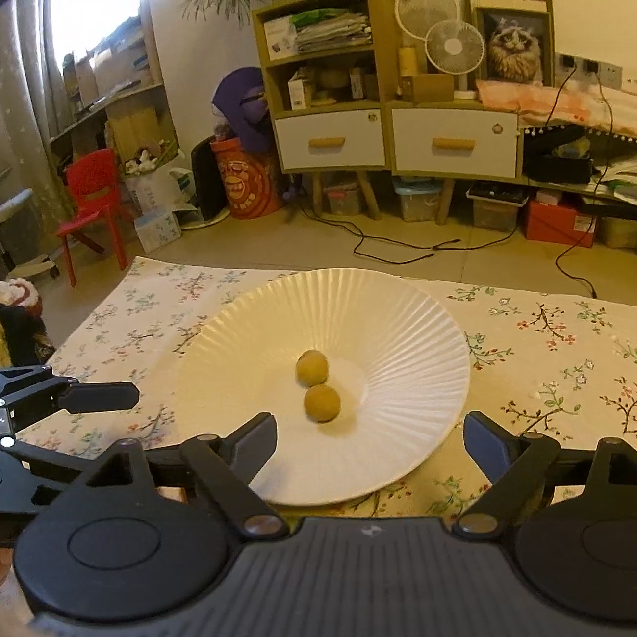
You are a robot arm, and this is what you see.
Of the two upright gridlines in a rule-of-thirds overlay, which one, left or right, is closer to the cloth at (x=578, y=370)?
Right

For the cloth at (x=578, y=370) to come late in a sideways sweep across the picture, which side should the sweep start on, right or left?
Left

